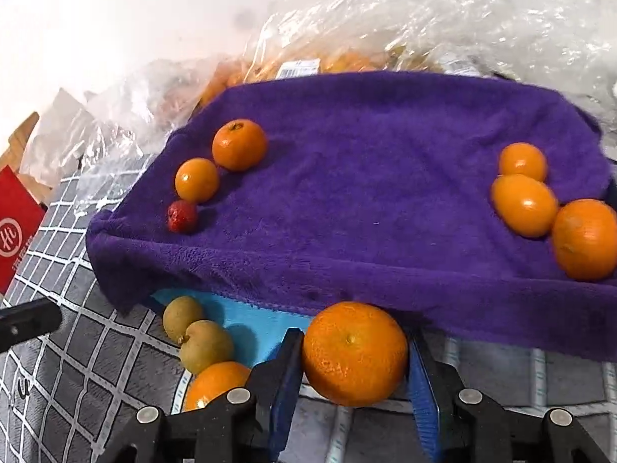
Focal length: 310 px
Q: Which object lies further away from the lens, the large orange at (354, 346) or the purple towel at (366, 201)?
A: the purple towel
